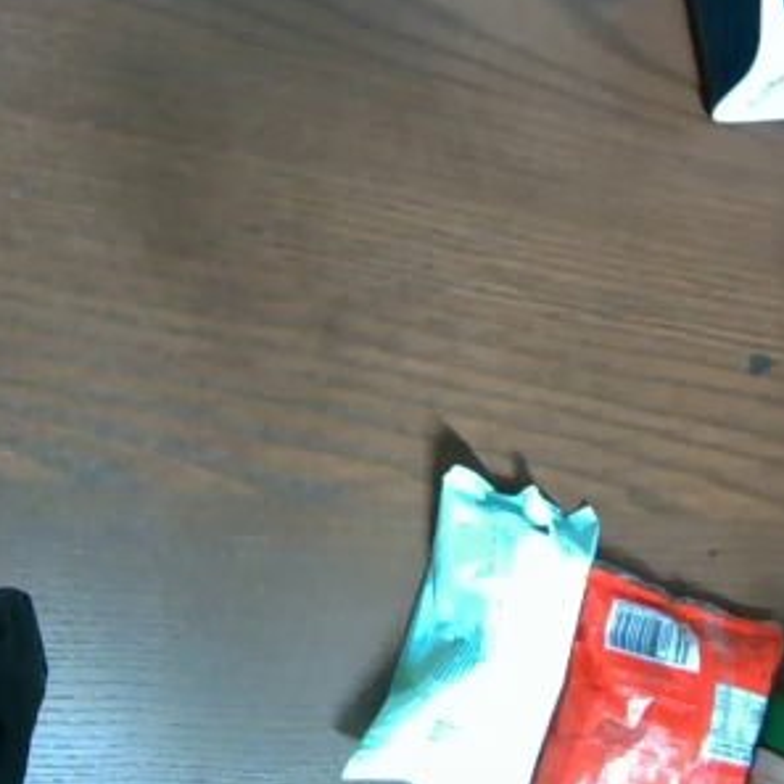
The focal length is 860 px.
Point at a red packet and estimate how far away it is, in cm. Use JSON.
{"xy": [677, 661], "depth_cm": 36.3}
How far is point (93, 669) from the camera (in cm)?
32.2
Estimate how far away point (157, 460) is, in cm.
33.9
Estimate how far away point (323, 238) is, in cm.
37.1
